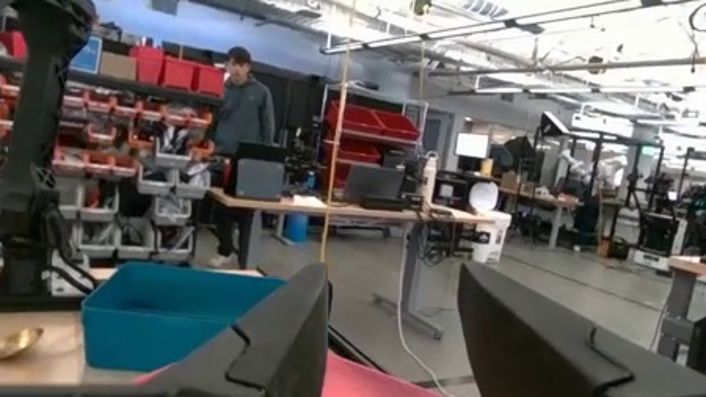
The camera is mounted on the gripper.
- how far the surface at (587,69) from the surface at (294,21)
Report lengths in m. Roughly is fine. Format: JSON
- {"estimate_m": 3.1}
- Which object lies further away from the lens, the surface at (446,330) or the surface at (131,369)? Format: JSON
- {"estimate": "surface at (446,330)"}
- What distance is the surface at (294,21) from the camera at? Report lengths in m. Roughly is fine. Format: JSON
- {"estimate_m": 5.1}
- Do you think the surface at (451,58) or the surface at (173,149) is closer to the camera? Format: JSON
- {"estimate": "surface at (173,149)"}
